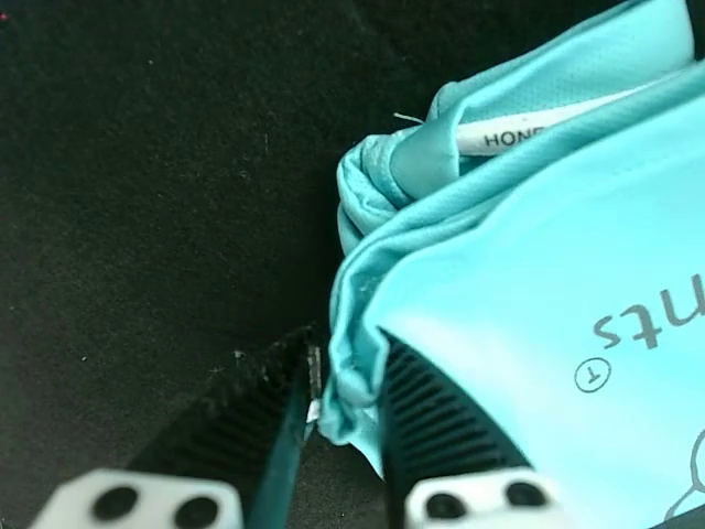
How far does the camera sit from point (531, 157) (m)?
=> Approximately 0.115 m
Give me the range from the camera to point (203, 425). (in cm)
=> Approximately 9.1 cm
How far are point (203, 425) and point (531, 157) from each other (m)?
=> Approximately 0.090 m
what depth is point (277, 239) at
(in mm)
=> Approximately 167 mm
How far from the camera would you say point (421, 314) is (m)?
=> Approximately 0.136 m
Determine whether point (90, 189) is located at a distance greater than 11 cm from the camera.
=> Yes
